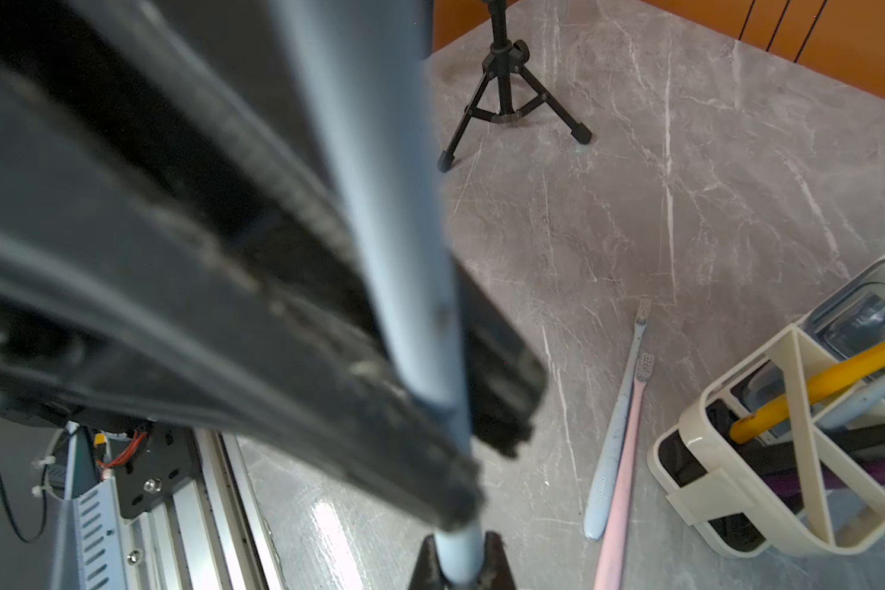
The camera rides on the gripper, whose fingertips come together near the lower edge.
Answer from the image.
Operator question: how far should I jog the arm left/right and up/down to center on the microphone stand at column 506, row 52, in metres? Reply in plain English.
Aiming the tool tip at the microphone stand at column 506, row 52 without moving forward requires 0.041 meters right and 0.140 meters up.
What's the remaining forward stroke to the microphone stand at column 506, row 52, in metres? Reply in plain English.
Along the gripper's pointing direction, the microphone stand at column 506, row 52 lies ahead of the fingertips by 0.419 meters.
